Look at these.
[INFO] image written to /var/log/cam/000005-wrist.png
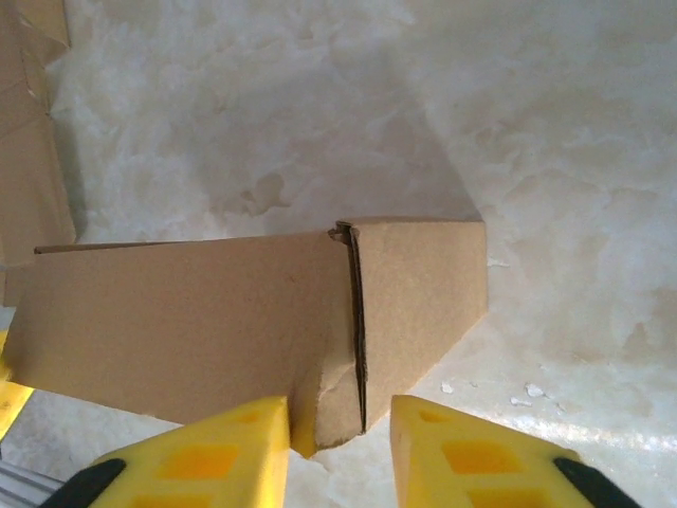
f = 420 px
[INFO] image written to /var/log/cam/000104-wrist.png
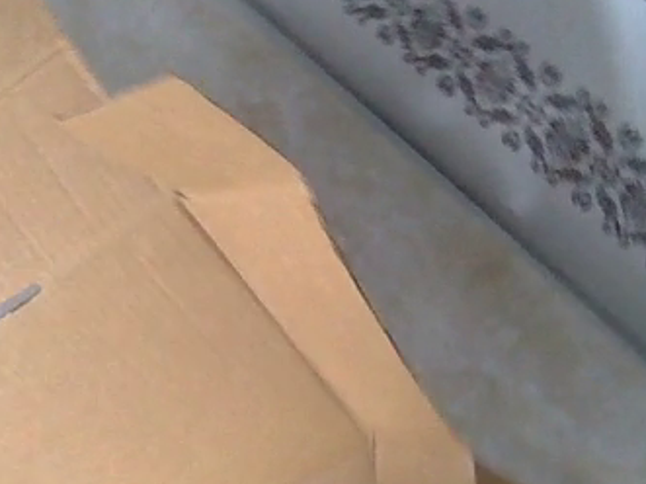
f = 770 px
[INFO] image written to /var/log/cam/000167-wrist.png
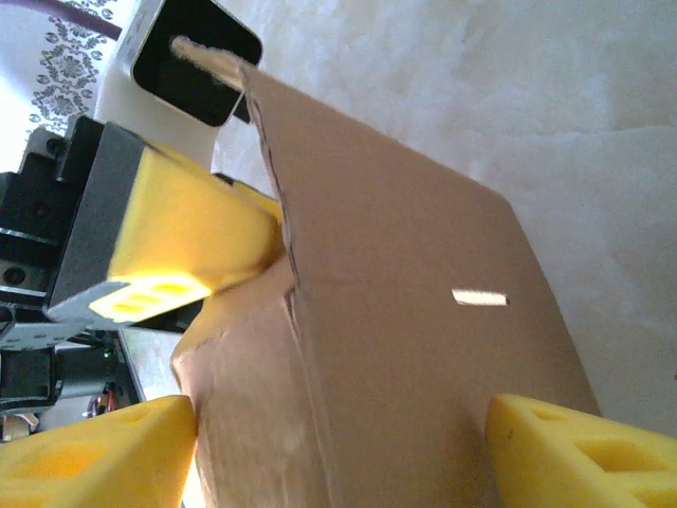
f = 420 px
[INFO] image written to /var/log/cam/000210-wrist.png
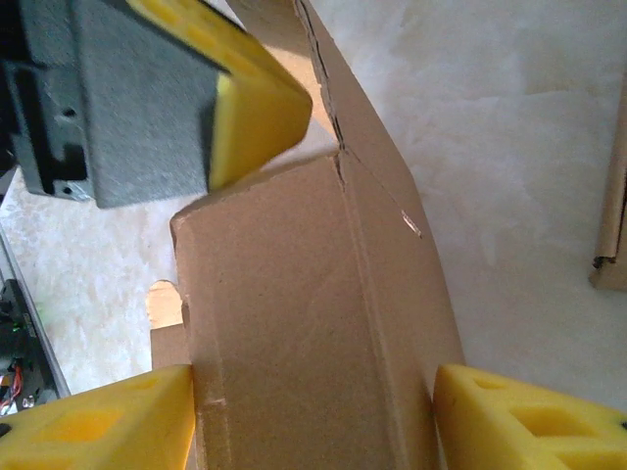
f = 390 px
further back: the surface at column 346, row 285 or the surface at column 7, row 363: the surface at column 7, row 363
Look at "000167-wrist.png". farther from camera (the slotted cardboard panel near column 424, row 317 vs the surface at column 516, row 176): the surface at column 516, row 176
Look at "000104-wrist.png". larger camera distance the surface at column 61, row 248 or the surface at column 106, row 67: the surface at column 106, row 67
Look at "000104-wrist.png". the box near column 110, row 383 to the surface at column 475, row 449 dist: 24 centimetres
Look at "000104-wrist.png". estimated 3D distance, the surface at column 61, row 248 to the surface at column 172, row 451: 10 centimetres
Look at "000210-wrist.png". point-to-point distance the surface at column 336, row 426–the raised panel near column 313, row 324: 2 centimetres
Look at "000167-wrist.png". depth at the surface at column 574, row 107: 18 centimetres
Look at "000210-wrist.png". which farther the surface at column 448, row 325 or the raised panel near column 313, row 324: the surface at column 448, row 325
